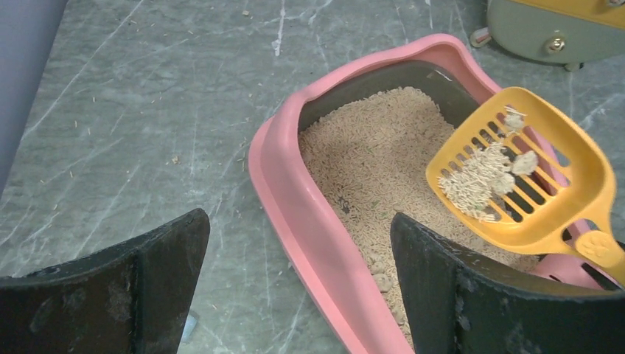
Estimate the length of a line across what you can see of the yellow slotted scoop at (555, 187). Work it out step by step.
True size ≈ 9.8 cm
Edge pixels: (506, 249), (593, 141)
Size in the image = √((593 − 506)² + (249 − 141)²) = 139 px
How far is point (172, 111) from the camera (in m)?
0.384
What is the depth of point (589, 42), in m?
0.408
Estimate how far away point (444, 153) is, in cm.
25.7
